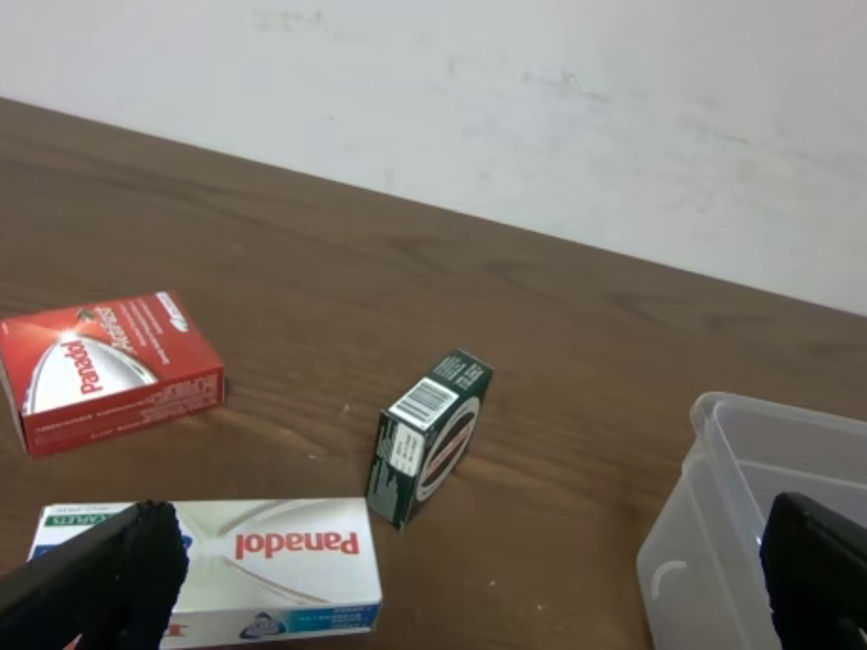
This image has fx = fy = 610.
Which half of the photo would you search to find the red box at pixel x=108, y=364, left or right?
left

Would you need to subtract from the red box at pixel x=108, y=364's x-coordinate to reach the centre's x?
no

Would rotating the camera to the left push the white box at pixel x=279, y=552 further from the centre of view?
no

